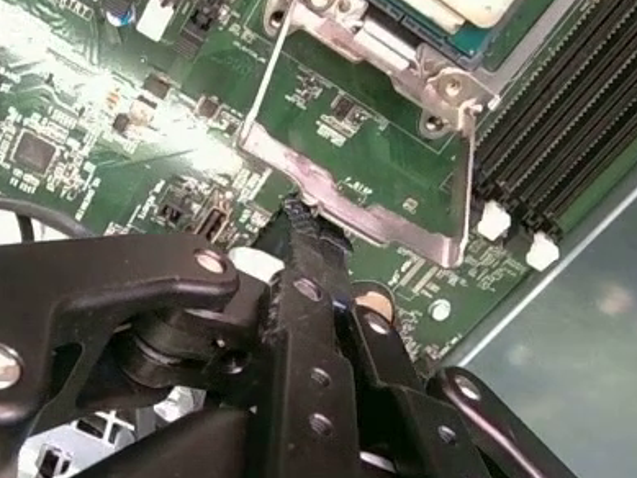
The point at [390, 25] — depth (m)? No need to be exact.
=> 0.18 meters
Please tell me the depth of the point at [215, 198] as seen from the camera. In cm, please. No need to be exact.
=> 21 centimeters
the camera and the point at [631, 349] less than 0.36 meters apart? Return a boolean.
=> True
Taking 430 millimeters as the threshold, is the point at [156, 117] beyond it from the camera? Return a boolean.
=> False
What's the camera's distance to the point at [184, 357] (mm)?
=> 112 millimeters
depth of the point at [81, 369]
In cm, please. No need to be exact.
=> 9 centimeters
